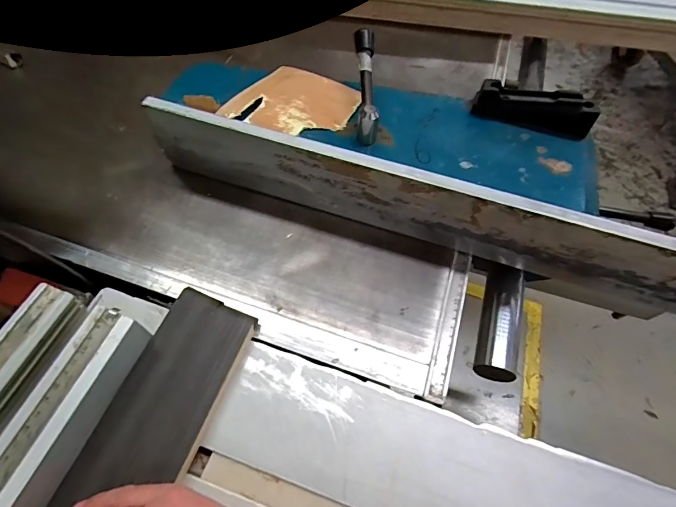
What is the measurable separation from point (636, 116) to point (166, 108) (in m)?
2.156

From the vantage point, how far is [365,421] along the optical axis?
33.5 cm

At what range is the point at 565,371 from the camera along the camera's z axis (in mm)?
1191

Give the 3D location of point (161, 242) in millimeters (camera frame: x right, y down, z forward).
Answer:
(-198, -12, 423)

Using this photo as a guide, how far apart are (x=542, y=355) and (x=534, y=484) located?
3.376 ft

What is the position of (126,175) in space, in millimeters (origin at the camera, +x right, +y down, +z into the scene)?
(-265, -98, 471)

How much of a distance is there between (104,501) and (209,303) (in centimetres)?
16.9

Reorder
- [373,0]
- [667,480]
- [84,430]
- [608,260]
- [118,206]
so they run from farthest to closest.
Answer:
1. [667,480]
2. [373,0]
3. [118,206]
4. [608,260]
5. [84,430]

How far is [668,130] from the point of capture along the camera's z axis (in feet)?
5.667

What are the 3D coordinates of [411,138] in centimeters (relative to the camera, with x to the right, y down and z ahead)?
(8.7, -13.6, 44.3)

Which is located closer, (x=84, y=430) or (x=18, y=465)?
(x=18, y=465)

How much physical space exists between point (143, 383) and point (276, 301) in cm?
13.9

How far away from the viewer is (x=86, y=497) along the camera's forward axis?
0.938 feet

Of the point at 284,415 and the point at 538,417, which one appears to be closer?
the point at 284,415

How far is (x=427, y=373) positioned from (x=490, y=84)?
344 mm

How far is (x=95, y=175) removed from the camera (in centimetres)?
47.0

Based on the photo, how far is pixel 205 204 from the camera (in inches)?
17.53

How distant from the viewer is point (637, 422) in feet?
3.745

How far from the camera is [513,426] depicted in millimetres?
1126

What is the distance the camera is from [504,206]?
35.6cm

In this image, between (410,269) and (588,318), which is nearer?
(410,269)

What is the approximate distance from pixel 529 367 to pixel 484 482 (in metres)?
1.002

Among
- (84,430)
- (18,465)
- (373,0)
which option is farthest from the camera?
(373,0)
